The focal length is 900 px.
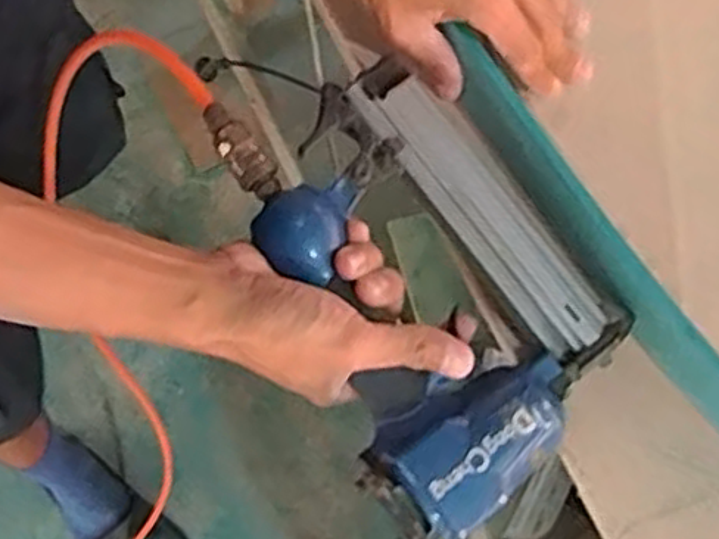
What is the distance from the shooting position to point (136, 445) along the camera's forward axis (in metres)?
1.231

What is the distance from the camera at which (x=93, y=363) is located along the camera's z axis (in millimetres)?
1258

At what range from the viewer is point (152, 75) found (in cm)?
138.6

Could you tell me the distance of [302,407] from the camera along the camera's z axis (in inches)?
49.90

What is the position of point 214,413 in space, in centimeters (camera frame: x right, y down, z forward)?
(-20.4, 20.2, 125.7)

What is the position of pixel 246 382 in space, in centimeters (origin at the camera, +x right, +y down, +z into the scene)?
(-16.0, 16.0, 127.1)

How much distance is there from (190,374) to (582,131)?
83.5cm

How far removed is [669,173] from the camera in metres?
0.550

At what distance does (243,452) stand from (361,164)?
82.9 cm

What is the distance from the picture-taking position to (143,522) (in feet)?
3.818

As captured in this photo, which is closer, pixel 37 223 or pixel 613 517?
pixel 37 223

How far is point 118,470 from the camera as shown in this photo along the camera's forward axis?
121.7cm

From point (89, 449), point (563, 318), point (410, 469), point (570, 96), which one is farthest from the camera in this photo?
point (89, 449)

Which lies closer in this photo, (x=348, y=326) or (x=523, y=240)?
(x=348, y=326)

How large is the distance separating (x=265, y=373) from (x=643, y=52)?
306 mm

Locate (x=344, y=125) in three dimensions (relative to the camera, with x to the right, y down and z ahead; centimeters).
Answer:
(-0.9, -8.0, 50.3)

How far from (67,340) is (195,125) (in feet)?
1.272

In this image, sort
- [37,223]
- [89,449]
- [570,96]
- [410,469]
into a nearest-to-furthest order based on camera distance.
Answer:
[37,223]
[410,469]
[570,96]
[89,449]

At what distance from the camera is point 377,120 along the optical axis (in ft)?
1.649

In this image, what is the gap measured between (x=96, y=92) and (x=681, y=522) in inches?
22.76

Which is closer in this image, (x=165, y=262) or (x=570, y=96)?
(x=165, y=262)

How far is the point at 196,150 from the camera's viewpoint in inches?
54.79

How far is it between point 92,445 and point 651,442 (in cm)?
89.6
